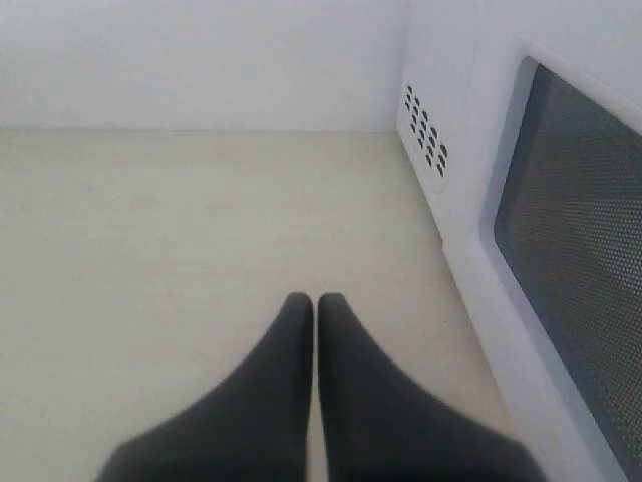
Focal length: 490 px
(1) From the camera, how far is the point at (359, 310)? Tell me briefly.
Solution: The camera is 39.0 cm from the point at (359, 310).
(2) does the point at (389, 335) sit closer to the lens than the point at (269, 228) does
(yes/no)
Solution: Yes.
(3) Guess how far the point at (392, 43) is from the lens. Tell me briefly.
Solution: Around 61.1 cm.
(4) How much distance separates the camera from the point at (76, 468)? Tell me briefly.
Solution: It's 27.9 cm away.
